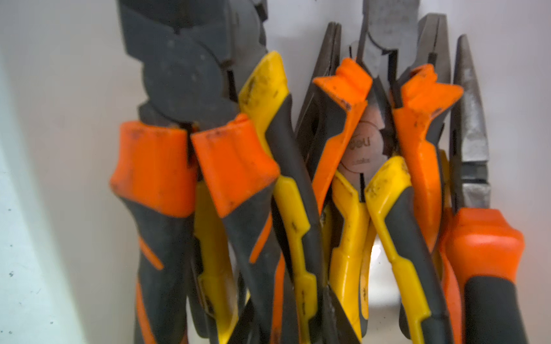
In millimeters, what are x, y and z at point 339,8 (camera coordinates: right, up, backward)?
(29, 69, -99)

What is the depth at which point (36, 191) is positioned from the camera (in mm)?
116

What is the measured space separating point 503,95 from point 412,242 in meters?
0.096

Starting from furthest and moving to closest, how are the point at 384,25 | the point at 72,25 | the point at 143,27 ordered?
the point at 72,25
the point at 384,25
the point at 143,27

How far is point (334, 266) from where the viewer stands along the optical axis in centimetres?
10.0

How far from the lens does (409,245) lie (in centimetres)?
7.9

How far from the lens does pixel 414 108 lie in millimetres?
79

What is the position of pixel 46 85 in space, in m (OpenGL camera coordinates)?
(-0.102, 0.036, -0.105)

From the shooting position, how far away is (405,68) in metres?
0.079

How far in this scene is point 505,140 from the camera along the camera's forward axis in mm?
112

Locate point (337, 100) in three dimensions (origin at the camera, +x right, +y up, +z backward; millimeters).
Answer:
(23, 24, -78)

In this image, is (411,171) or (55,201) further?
(55,201)

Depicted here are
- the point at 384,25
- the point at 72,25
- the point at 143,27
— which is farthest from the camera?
the point at 72,25

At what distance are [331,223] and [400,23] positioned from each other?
0.080m

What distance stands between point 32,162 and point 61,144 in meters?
0.017

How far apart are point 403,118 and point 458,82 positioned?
0.033 meters

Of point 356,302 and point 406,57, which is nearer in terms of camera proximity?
point 406,57

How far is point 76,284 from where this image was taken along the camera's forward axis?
0.419ft

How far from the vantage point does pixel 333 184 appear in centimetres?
9.9

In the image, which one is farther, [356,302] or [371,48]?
[356,302]

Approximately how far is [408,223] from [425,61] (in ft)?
0.218

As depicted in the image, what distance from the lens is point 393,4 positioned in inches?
2.93
